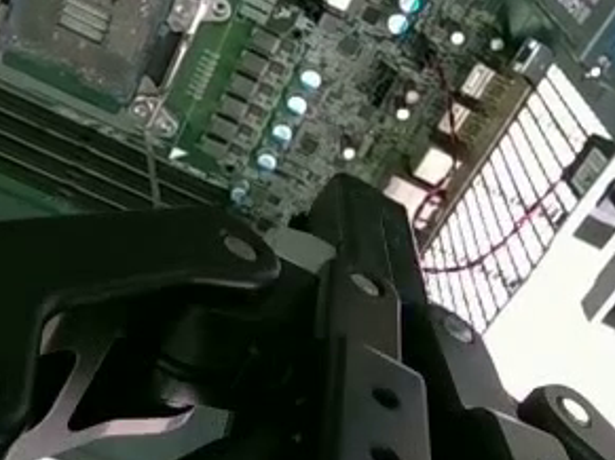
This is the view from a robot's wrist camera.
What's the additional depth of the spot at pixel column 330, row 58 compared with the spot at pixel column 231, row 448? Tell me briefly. by 260 millimeters
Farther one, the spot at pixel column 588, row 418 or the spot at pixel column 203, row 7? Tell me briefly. The spot at pixel column 203, row 7 is more distant.
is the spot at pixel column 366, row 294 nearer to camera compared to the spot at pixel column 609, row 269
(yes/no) yes
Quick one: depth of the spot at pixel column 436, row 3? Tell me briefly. Maybe 336 millimeters.
